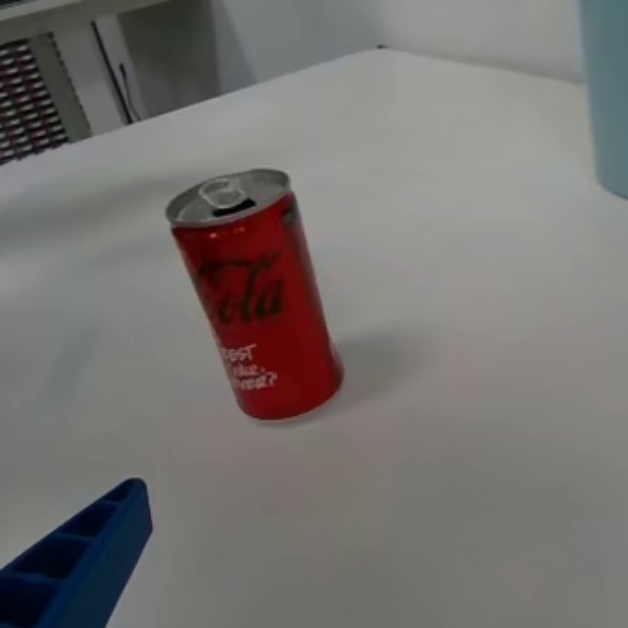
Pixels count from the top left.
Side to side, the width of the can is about 4.7cm.
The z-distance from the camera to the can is 29.4cm.
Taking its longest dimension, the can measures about 11.0cm.
